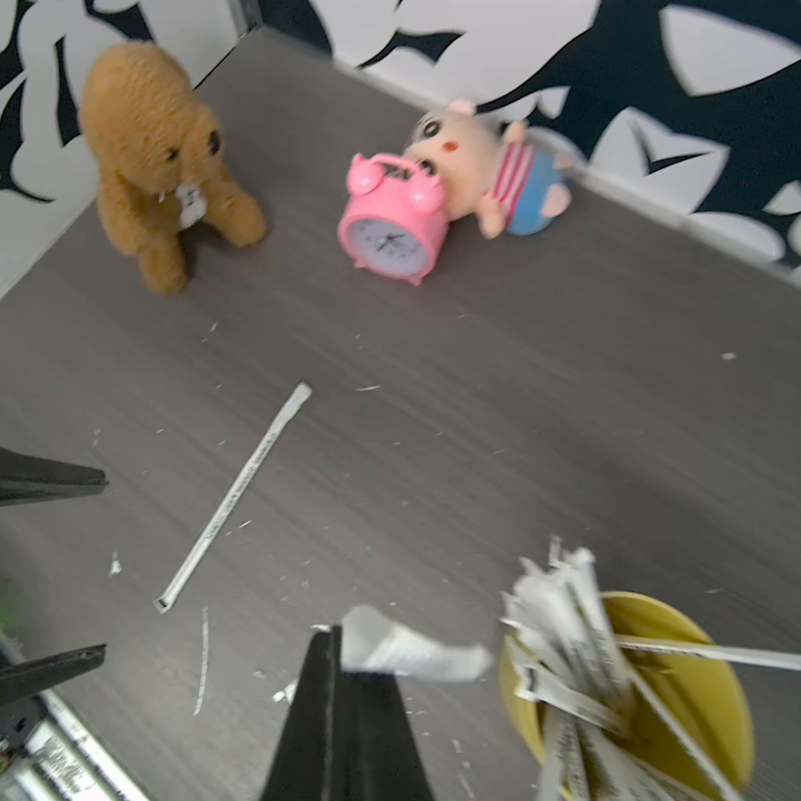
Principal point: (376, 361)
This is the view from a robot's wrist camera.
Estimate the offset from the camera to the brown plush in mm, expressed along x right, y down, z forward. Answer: -172, -184, 422
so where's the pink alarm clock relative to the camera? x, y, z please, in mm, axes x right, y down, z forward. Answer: 34, -125, 496
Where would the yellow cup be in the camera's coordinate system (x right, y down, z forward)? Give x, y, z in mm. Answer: 209, 182, 314
